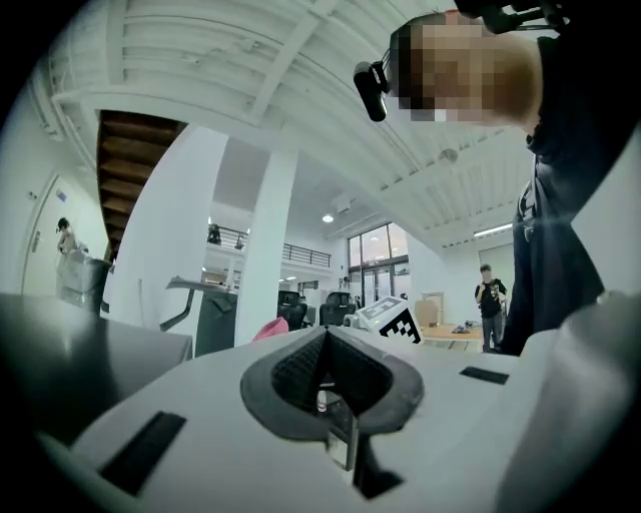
Q1. Not the pixel distance, the real one: how far is the point at (403, 160) from the point at (348, 305) in cm? A rough figure will do. Answer in JSON.
A1. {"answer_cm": 196}

Q2. How much distance separates the camera from the point at (380, 177) in cm? A rough figure will do. Answer in JSON.
A2. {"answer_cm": 195}

Q3. Tell me if the point at (425, 312) is nearer to the camera than 280 centimeters. Answer in JSON.
A3. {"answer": false}

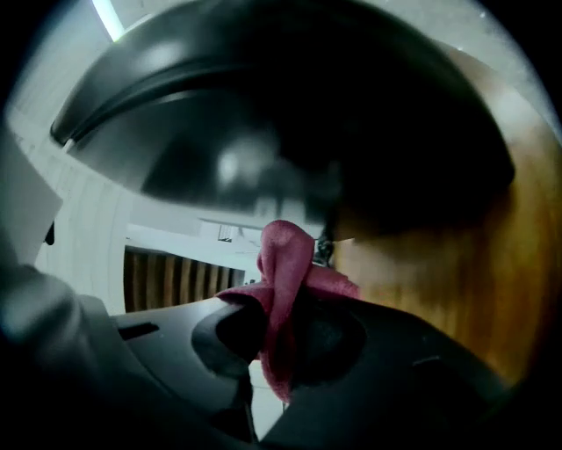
Q4. Not the pixel distance, the real one: how far is the point at (174, 243) from the point at (164, 268) in cm? A rough figure will do. Answer in JSON.
A4. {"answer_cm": 109}

Q5. How much distance separates the camera from the point at (250, 243) in cm? A rough figure will do. Answer in JSON.
A5. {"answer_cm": 146}

